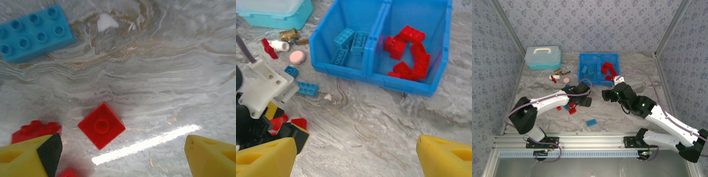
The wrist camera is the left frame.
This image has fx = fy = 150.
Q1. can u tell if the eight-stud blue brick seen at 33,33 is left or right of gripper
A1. Easy: left.

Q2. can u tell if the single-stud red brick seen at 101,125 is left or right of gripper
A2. Easy: left.

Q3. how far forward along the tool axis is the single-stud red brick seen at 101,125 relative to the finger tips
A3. 1.5 inches more.

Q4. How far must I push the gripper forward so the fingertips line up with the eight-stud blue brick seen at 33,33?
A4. 2.6 inches.

